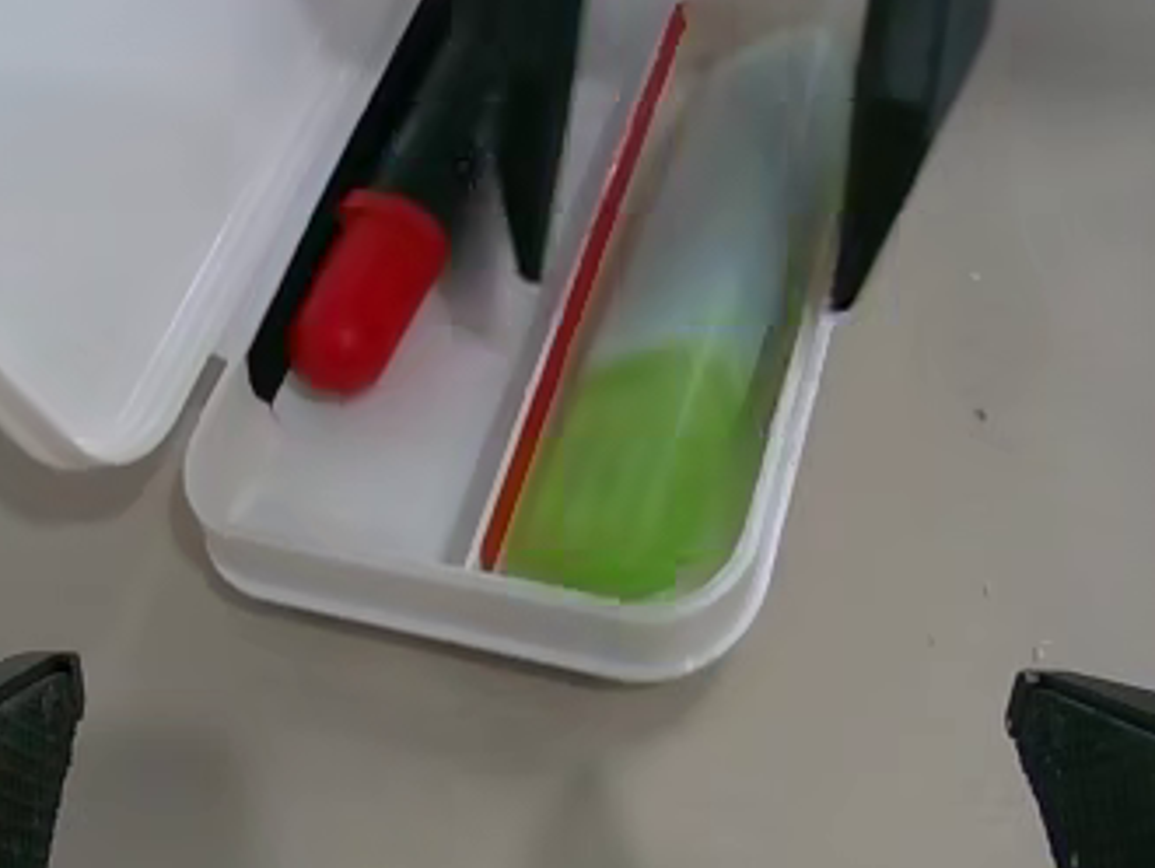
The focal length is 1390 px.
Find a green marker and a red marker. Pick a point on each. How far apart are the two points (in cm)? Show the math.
Green marker: at (680, 365), depth ≈ 21.0 cm
Red marker: at (376, 292), depth ≈ 22.8 cm
Offset in the image plane ≈ 5.0 cm
Depth offset = 22.8 - 21.0 = 1.8 cm
Straight-line distance = √(offset in the image plane² + depth offset²) = √(5.0² + 1.8²) = 5.3 cm
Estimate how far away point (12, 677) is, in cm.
9.5
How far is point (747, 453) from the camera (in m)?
0.21
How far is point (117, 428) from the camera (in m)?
0.20
